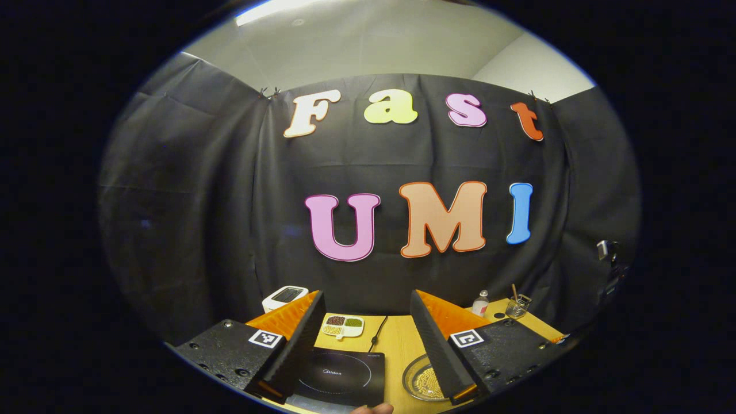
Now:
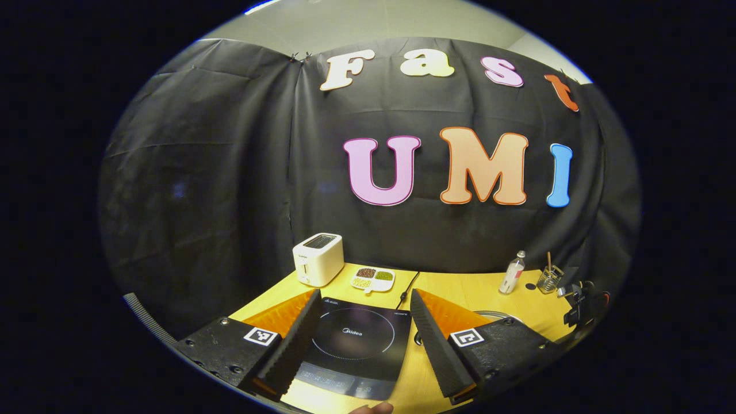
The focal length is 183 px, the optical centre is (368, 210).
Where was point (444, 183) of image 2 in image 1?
[404, 239]
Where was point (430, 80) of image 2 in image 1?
[392, 128]
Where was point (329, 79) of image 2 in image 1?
[293, 124]
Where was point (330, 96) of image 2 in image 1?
[293, 144]
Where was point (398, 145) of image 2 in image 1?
[358, 204]
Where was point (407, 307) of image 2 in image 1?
[379, 352]
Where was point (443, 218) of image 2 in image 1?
[405, 270]
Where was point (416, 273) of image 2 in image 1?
[384, 318]
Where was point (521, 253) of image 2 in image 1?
[483, 292]
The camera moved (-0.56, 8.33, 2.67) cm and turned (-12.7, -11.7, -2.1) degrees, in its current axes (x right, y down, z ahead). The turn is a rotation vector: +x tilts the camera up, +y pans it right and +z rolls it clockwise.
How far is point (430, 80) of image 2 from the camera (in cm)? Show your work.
Same point in image 1: (392, 128)
Lens distortion: too large to triangulate
Depth by eye ≈ 50.9 cm
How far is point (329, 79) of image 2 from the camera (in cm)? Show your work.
Same point in image 1: (293, 124)
Lens distortion: too large to triangulate
Depth by eye ≈ 65.2 cm
